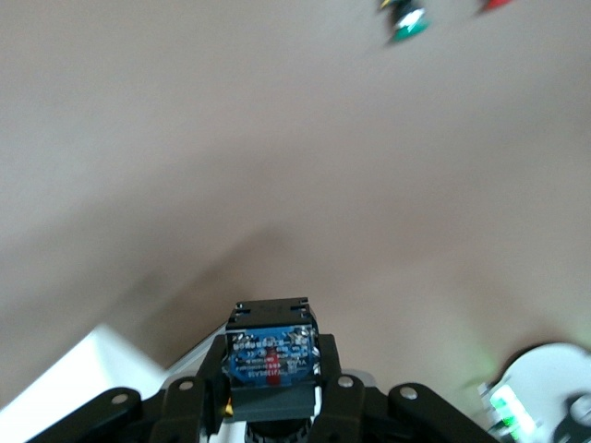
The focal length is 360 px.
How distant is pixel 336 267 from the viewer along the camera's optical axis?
528 mm

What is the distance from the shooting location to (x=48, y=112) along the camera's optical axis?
0.443 m

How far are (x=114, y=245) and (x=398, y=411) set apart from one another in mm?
501

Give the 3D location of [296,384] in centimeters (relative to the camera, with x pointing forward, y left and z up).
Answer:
(13.2, 0.0, -6.0)

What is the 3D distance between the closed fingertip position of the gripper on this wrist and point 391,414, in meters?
0.069

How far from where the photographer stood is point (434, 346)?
58.6 centimetres

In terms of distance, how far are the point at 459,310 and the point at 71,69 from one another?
0.632 metres

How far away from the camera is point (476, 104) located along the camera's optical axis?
1.460 feet

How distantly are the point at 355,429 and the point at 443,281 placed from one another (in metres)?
0.500

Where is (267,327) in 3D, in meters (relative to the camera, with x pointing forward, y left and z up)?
(0.133, 0.011, -0.039)

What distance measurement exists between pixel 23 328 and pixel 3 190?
0.228 m

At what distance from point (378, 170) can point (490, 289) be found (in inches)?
10.49

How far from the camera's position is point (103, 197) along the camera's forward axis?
485mm

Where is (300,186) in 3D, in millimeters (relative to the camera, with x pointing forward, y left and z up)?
(483, -4, 49)

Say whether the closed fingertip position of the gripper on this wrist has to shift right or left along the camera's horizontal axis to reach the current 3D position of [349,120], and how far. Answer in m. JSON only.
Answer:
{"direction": "right", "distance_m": 0.076}

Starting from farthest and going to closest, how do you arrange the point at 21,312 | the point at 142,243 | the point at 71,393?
the point at 21,312 → the point at 142,243 → the point at 71,393

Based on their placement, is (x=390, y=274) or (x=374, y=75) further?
(x=390, y=274)

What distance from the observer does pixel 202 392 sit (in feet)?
0.369

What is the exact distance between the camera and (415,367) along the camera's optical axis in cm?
60.1

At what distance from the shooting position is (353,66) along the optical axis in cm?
42.7

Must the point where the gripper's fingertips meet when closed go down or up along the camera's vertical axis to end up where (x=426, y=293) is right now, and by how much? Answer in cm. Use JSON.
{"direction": "down", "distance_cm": 4.8}

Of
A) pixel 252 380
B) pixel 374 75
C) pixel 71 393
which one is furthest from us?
pixel 374 75

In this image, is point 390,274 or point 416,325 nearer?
point 390,274

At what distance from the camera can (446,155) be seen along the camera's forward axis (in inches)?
18.44

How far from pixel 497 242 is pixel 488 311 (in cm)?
12.1

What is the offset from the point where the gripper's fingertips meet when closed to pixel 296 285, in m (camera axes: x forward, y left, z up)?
(0.375, -0.010, -0.035)

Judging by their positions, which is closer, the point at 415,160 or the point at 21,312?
the point at 415,160
